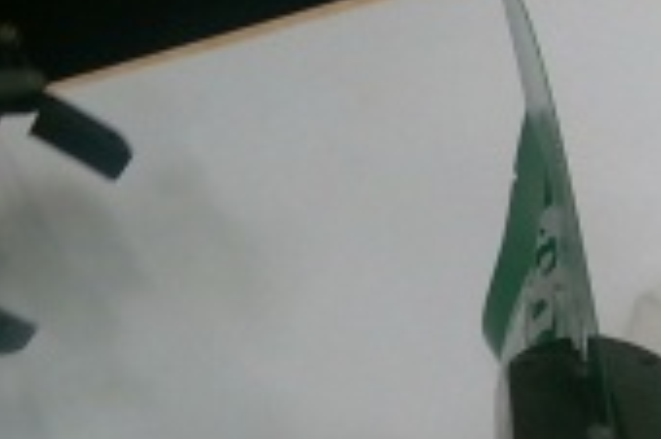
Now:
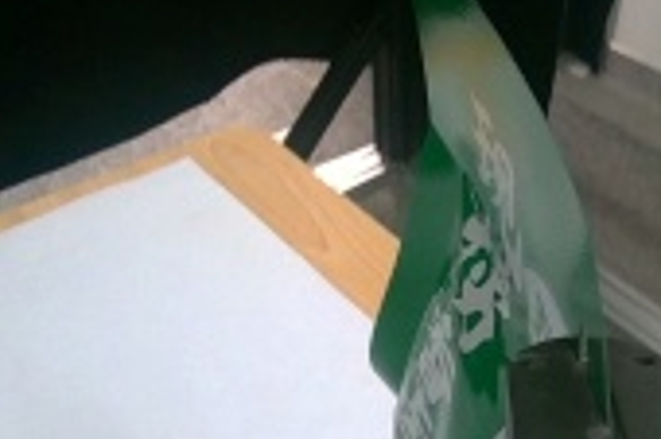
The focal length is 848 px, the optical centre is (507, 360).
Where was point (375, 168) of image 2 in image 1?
hidden
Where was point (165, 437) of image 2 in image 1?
[648, 127]
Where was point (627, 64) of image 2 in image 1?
out of view
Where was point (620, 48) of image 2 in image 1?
out of view
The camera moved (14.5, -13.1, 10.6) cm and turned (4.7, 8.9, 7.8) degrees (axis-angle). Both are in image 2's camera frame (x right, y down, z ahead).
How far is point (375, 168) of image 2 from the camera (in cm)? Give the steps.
Match in image 1: hidden, so can't triangulate
Estimated depth: about 164.4 cm
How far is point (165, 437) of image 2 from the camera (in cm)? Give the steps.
Match in image 1: (648, 127)
Lens distortion: small
Without the rotation = (648, 127) rotated by (-4.7, -8.9, -7.8) degrees = (487, 195)
Parallax in x = 487 - 165 = 322 px
Pixels from centre = 487 - 507 = -20 px
Depth = (focal length * move right - pixels from centre * move ahead) / parallax = (848 * 14.5 - (-20) * 10.6) / 322 = (12296 - (-212)) / 322 = 12508 / 322 = 38.8 cm
